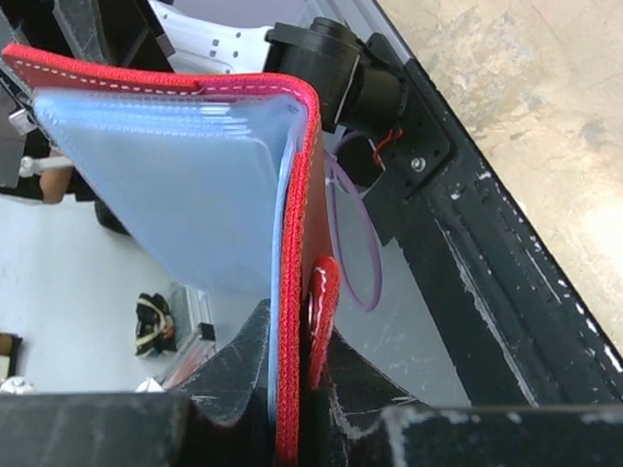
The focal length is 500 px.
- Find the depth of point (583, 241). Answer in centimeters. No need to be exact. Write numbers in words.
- thirty-four centimetres
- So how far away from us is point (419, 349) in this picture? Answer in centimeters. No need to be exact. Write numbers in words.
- forty-three centimetres
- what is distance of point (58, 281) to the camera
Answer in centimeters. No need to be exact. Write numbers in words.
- two hundred fifty-five centimetres
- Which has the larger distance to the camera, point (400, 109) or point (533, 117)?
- point (400, 109)
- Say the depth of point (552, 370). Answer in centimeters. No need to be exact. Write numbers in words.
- thirty-four centimetres
